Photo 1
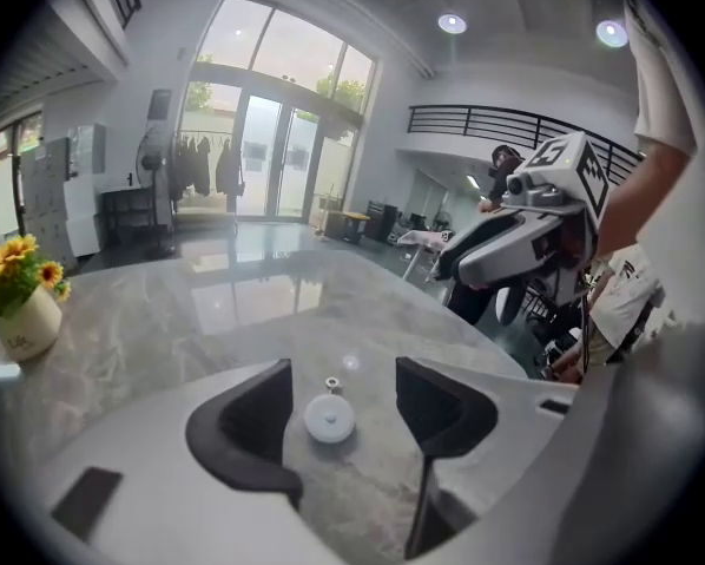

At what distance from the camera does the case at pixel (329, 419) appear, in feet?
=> The estimated depth of the case at pixel (329, 419) from the camera is 0.5 feet.
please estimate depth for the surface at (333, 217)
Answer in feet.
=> The scene depth at the surface at (333, 217) is 10.7 feet.
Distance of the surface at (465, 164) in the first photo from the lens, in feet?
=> The distance from the camera to the surface at (465, 164) in the first photo is 12.0 feet.
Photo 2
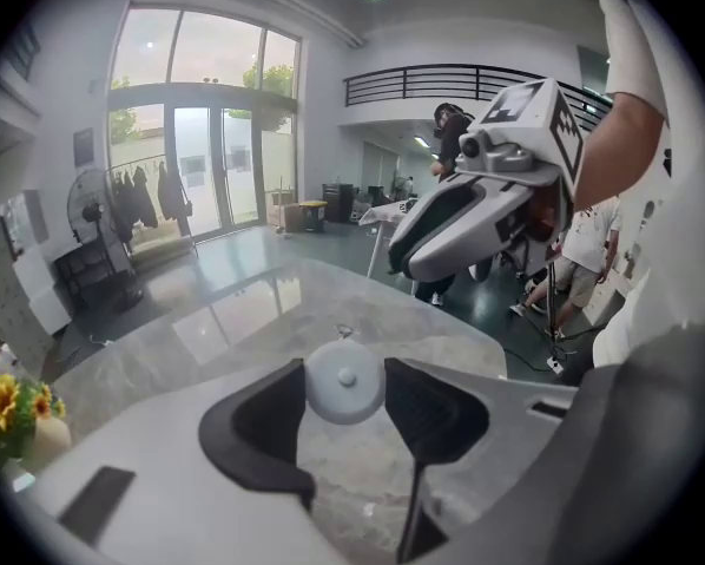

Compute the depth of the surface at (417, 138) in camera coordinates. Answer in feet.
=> The estimated depth of the surface at (417, 138) from the camera is 13.0 feet.
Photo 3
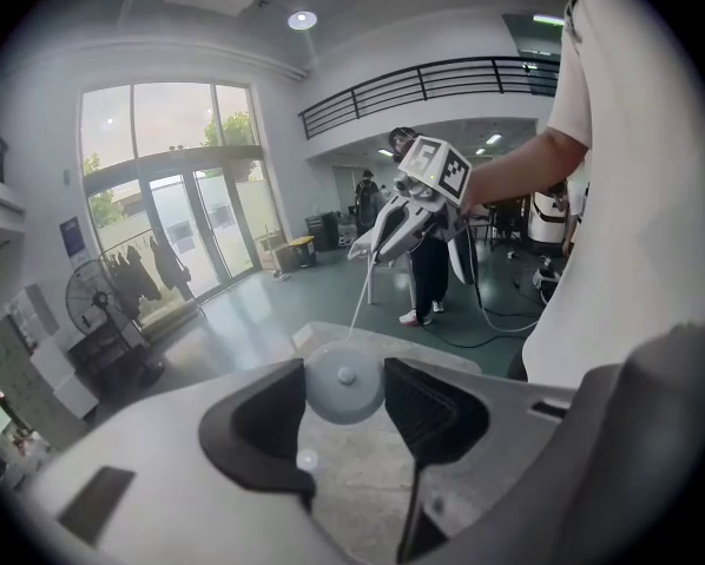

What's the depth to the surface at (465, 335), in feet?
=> The camera sees the surface at (465, 335) at a depth of 4.6 feet.
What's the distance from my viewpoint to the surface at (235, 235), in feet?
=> The camera sees the surface at (235, 235) at a depth of 10.5 feet.
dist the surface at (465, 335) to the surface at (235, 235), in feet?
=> The distance separating the surface at (465, 335) and the surface at (235, 235) is roughly 13.5 feet.
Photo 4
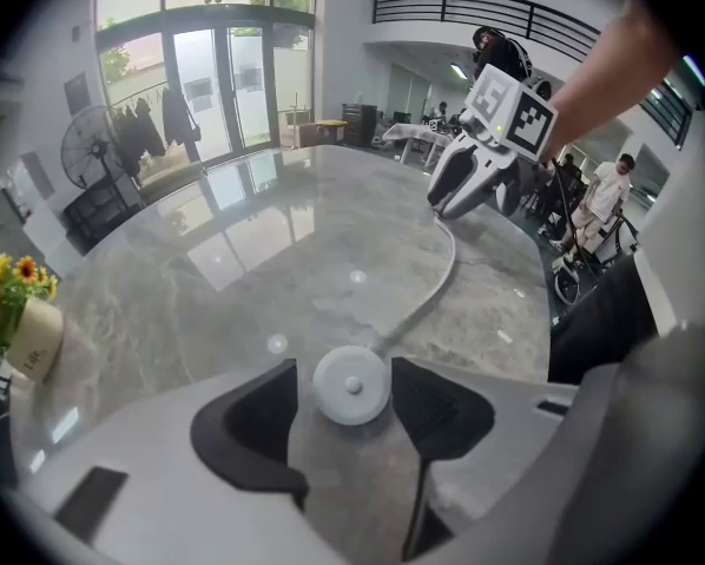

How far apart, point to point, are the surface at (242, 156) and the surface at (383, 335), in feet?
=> Between the surface at (242, 156) and the surface at (383, 335), the distance is 13.1 feet.
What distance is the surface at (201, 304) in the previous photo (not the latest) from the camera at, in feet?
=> The camera sees the surface at (201, 304) in the previous photo (not the latest) at a depth of 8.8 feet.
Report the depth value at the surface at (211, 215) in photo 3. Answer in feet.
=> Measured from the camera, the surface at (211, 215) in photo 3 is 8.8 feet away.
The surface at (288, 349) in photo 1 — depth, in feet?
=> From the lens, the surface at (288, 349) in photo 1 is about 0.7 feet away.
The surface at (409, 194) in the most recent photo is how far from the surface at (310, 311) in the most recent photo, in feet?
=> The Euclidean distance from the surface at (310, 311) in the most recent photo to the surface at (409, 194) in the most recent photo measures 0.9 feet.
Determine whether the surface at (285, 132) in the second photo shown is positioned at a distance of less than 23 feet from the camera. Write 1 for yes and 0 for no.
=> 1
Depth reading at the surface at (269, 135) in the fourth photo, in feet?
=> Relative to the camera, the surface at (269, 135) in the fourth photo sits at a depth of 8.6 feet.
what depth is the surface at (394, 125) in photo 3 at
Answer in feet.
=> Seen from the camera, the surface at (394, 125) in photo 3 lies at a depth of 9.5 feet.
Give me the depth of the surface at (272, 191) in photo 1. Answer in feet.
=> Seen from the camera, the surface at (272, 191) in photo 1 lies at a depth of 10.1 feet.
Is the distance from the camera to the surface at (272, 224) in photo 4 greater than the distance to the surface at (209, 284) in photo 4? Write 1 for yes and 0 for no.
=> 1
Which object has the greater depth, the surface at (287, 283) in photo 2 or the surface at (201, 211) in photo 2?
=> In terms of distance to the camera, between the surface at (287, 283) in photo 2 and the surface at (201, 211) in photo 2 the larger belongs to the surface at (201, 211) in photo 2.
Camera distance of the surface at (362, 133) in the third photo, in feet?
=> The depth of the surface at (362, 133) in the third photo is 10.7 feet.
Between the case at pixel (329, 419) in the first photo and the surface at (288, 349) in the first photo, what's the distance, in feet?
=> The real-world distance between the case at pixel (329, 419) in the first photo and the surface at (288, 349) in the first photo is approximately 0.3 feet.
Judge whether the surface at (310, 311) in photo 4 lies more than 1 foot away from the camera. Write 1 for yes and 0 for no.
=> 0
